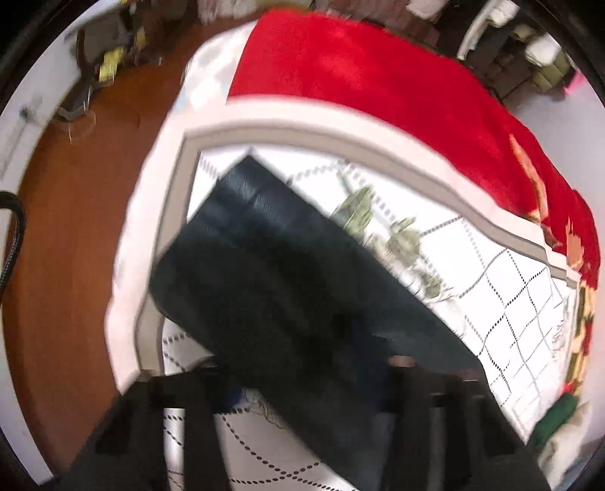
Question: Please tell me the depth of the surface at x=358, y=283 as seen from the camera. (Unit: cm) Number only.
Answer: 9.9

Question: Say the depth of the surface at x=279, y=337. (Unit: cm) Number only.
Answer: 8.9

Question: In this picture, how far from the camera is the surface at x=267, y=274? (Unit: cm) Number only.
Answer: 9.2

